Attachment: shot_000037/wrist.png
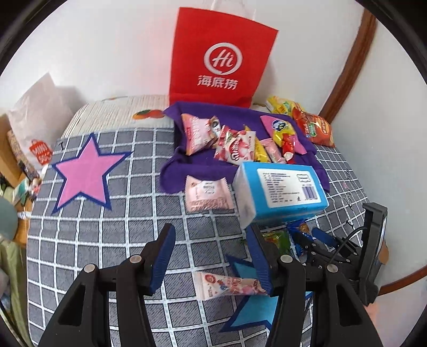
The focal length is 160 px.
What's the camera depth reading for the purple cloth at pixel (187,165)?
242 millimeters
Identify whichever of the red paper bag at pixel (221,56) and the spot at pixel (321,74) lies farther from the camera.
the spot at pixel (321,74)
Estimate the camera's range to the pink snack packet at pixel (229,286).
163 millimeters
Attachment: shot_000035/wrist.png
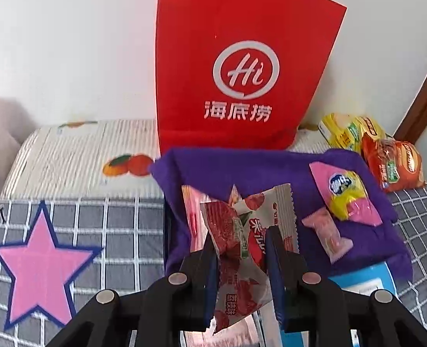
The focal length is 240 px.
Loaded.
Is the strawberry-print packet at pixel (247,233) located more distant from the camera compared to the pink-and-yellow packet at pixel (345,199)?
nope
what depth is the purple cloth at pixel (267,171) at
357 millimeters
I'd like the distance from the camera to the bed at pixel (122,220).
289 millimeters
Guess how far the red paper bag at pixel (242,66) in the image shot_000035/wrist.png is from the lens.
270 millimeters
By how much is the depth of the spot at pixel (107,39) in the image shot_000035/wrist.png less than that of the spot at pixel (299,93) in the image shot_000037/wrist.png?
199 millimeters
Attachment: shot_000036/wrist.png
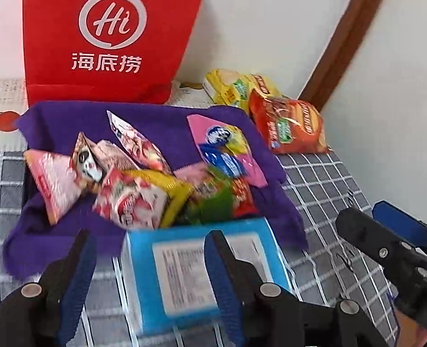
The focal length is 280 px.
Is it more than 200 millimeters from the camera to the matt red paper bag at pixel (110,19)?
yep
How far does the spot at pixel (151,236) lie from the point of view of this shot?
239 millimeters
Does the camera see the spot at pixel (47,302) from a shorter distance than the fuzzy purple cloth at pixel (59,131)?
yep
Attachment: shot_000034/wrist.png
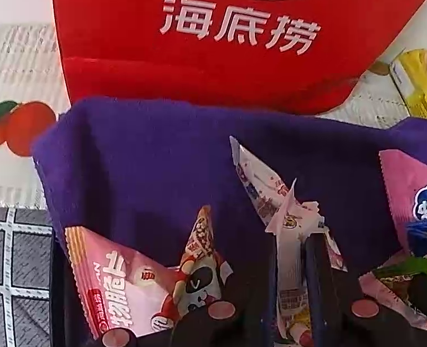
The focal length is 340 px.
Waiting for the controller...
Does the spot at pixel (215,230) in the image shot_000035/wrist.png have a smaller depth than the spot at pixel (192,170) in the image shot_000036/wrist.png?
yep
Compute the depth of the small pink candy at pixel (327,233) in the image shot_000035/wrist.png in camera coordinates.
285 millimeters
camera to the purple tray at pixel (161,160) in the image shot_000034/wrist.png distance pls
219 millimeters
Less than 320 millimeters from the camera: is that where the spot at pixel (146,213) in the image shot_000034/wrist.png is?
yep
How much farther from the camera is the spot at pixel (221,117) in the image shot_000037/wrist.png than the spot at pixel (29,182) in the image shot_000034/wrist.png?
168 millimeters
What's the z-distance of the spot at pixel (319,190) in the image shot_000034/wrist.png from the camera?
241 millimeters
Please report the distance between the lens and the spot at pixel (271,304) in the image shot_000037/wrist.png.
173 millimeters
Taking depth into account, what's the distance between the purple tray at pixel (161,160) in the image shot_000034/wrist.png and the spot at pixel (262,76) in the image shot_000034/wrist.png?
88 millimeters
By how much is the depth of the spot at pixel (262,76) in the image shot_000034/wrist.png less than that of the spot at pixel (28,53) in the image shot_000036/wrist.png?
47 millimeters
